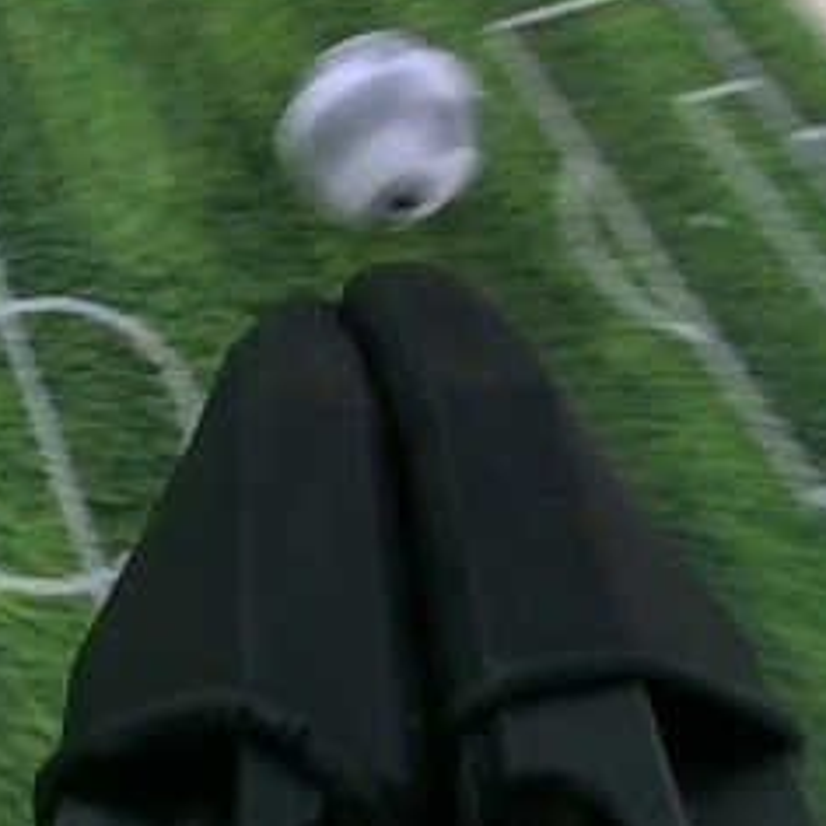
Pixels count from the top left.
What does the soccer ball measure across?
2.3 centimetres

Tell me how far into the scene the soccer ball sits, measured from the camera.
15.5 centimetres

